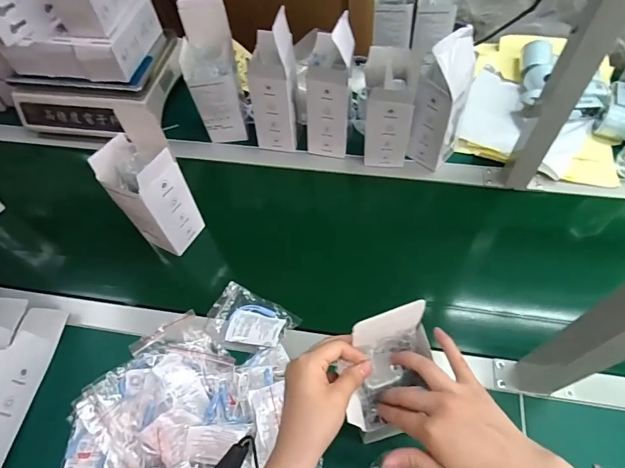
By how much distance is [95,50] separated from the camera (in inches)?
27.04

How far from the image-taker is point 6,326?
615mm

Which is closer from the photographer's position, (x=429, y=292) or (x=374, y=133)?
(x=374, y=133)

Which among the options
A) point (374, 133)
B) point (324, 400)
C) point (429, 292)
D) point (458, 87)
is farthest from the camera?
point (429, 292)

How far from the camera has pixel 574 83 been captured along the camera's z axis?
52.4 cm

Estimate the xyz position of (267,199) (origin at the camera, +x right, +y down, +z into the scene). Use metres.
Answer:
(-0.112, -0.085, 1.010)

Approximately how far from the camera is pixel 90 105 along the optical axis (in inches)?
30.60

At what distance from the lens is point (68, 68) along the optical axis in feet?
2.37

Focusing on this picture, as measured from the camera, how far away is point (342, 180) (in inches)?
31.76

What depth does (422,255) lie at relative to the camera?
836 mm

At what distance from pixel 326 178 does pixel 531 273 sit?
56.7 centimetres

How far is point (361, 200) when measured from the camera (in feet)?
2.69

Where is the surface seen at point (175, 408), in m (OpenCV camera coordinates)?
(-0.169, 0.215, 0.503)

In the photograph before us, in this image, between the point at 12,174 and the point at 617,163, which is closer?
the point at 617,163

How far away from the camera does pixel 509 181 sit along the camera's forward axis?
0.70m

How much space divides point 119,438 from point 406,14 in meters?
0.82

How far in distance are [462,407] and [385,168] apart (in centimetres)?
50.2

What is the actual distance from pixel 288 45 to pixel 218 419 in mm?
551

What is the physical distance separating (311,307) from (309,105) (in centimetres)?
40.5

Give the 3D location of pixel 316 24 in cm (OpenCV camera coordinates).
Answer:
(0.8, -43.4, 84.2)

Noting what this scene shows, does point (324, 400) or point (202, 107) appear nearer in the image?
point (324, 400)

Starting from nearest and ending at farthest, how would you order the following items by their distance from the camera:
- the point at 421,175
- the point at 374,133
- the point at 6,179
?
1. the point at 374,133
2. the point at 421,175
3. the point at 6,179

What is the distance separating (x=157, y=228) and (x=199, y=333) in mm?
168
